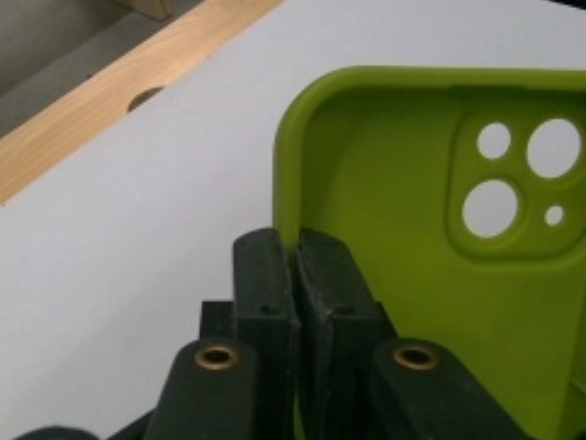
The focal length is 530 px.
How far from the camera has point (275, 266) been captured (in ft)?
0.28

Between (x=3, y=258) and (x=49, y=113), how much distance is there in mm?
172

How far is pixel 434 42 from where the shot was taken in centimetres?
41.5

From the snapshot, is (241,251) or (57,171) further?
(57,171)

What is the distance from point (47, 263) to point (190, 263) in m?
0.09

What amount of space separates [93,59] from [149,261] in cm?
144.2

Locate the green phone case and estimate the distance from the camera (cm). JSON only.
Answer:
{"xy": [472, 280], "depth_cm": 10.5}

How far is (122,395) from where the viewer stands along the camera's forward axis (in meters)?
0.26

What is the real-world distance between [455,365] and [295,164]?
0.04 metres

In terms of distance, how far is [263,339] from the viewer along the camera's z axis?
73 mm

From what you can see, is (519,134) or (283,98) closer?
(519,134)

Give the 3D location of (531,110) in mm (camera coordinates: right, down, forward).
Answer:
(42, -19, 99)

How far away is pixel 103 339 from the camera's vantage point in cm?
28.2

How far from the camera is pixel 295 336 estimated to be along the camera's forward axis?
7.3 centimetres

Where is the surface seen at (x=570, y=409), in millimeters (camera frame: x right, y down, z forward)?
(58, 41, 117)

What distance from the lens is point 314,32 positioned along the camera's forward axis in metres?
0.44

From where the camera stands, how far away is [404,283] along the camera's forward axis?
0.337 feet
